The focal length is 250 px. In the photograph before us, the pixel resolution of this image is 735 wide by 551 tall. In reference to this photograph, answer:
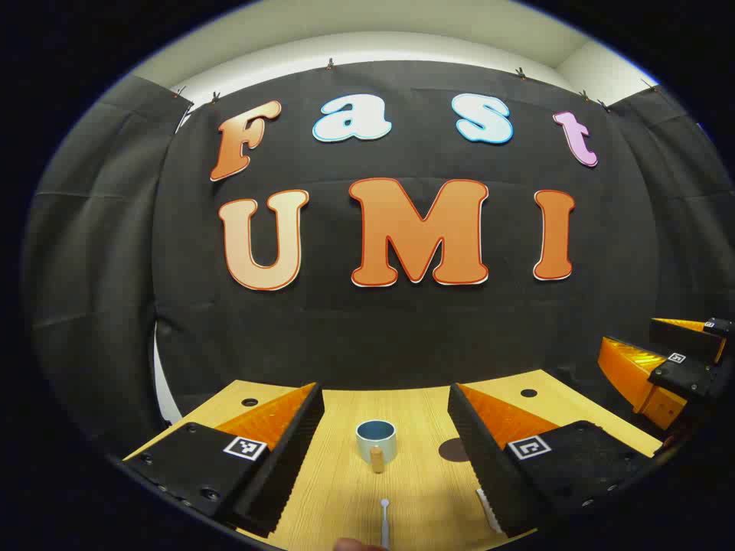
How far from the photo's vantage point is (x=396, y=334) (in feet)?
2.226

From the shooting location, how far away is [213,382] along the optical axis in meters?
0.696

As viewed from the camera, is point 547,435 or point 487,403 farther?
point 487,403

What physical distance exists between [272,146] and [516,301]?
3.084 feet

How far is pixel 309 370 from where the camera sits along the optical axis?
2.363 ft

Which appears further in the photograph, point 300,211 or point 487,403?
point 300,211

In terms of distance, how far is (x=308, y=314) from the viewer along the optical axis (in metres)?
0.694

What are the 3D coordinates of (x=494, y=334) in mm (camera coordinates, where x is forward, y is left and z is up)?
(648, -383, -201)

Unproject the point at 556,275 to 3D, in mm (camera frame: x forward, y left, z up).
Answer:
(598, -585, 3)

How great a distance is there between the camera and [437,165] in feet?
1.983

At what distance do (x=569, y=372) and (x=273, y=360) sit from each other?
1.091 metres

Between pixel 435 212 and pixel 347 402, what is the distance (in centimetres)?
67.7

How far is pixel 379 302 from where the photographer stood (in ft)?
2.204

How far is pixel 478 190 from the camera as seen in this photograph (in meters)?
0.594

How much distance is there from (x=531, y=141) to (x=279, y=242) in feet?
2.910

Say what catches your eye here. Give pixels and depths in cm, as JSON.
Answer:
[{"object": "pale-blue cup", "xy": [376, 441], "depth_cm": 35.8}]

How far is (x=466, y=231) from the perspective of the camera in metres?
0.615

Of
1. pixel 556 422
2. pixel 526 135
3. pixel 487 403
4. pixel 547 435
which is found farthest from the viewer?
pixel 526 135
